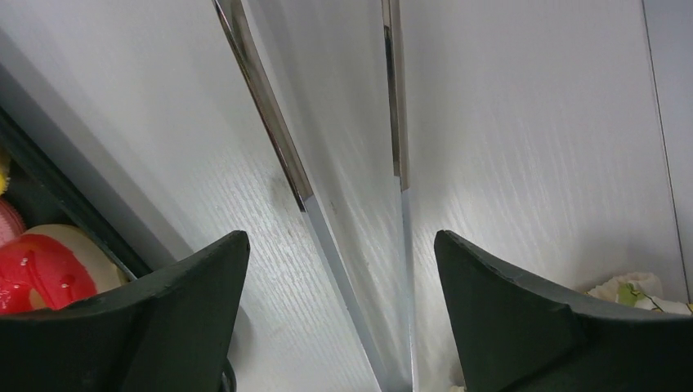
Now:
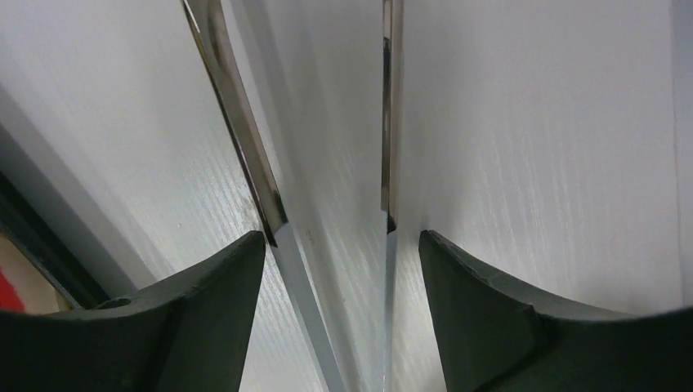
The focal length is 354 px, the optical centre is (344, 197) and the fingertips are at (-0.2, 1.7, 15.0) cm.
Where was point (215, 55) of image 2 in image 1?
[238, 51]
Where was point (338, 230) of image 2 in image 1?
[357, 199]
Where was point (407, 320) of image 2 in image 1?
[427, 283]
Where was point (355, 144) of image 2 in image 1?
[365, 121]
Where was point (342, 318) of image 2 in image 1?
[367, 281]
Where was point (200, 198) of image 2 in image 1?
[234, 181]
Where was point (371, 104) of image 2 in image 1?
[377, 85]
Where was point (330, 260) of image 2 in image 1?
[352, 226]
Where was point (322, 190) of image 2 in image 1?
[340, 161]
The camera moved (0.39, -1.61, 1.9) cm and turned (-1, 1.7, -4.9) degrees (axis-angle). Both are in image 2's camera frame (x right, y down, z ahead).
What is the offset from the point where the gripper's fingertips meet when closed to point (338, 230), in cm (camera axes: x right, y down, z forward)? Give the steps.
Same point in image 1: (357, 199)
Lens distortion: small
Corrected for the turn = (357, 199) rotated by (1, -1.7, 4.9) degrees = (347, 193)
Shift in y = 193 - 230 = -37 px
Pixels from centre = 193 - 197 = -4 px
Depth = (focal length · move down - pixels from centre · move ahead) / shift = (354 · (-1.61) - (-4) · 1.9) / (-37) = (-569.94 - (-7.6)) / (-37) = -562.34 / (-37) = 15.2 cm
Right of the camera = (x - centre x) · depth / focal length = (338 - 344) · 15.2 / 354 = -0.3 cm
Down from the camera = (y - centre y) · depth / focal length = (230 - 197) · 15.2 / 354 = 1.4 cm
Offset = (right, down, depth) - fingertips = (-0.3, 1.4, 15.2) - (-0.2, 1.7, 15.0) = (-0.1, -0.3, 0.2) cm
Would closing now pinch that exact spot? yes
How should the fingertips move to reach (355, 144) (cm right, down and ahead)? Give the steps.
Same point in image 1: (365, 121)
Lens distortion: small
Corrected for the turn = (365, 121) rotated by (1, -1.7, 4.9) degrees = (361, 116)
Shift in y = 116 - 144 = -28 px
Pixels from centre = 116 - 197 = -81 px
Depth = (focal length · move down - pixels from centre · move ahead) / shift = (354 · (-1.61) - (-81) · 1.9) / (-28) = (-569.94 - (-153.9)) / (-28) = -416.04 / (-28) = 14.9 cm
Right of the camera = (x - centre x) · depth / focal length = (355 - 344) · 14.9 / 354 = 0.5 cm
Down from the camera = (y - centre y) · depth / focal length = (144 - 197) · 14.9 / 354 = -2.2 cm
Offset = (right, down, depth) - fingertips = (0.5, -2.2, 14.9) - (-0.2, 1.7, 15.0) = (0.7, -3.9, -0.1) cm
Would closing now pinch that exact spot? no
